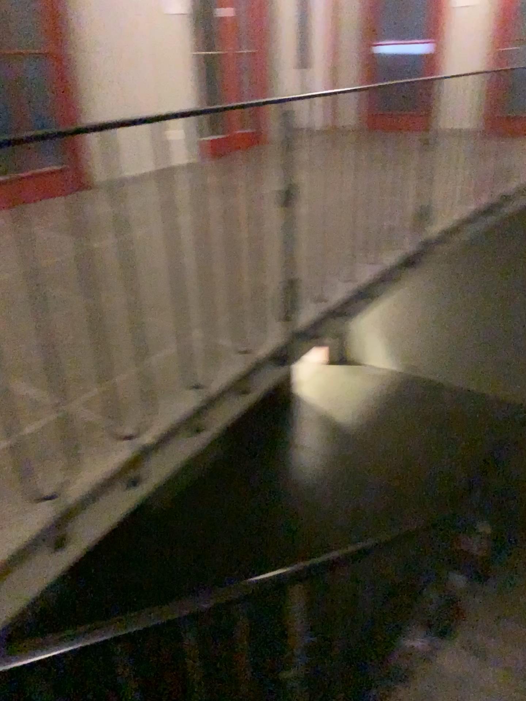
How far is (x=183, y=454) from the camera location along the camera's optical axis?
1.71 meters

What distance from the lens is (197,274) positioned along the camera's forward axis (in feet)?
10.2

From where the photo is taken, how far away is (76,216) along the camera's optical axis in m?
4.47

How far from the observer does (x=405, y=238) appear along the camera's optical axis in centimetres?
368

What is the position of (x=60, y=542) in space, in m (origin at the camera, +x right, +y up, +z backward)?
(-0.56, -0.55, -1.60)

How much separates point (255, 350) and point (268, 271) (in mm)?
915

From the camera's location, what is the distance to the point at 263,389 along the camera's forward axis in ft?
6.65

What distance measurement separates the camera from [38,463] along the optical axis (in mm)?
1655

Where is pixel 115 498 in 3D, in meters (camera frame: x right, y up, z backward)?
(-0.40, -0.43, -1.59)

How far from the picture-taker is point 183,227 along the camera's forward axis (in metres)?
3.98

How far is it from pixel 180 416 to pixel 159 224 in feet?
8.13

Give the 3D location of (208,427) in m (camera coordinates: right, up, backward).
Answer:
(-0.17, -0.27, -1.83)

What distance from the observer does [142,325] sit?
8.30 feet

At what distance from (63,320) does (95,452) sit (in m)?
1.00

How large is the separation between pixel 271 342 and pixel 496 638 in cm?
220

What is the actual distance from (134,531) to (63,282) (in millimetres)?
1801

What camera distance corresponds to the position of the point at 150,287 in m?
2.95
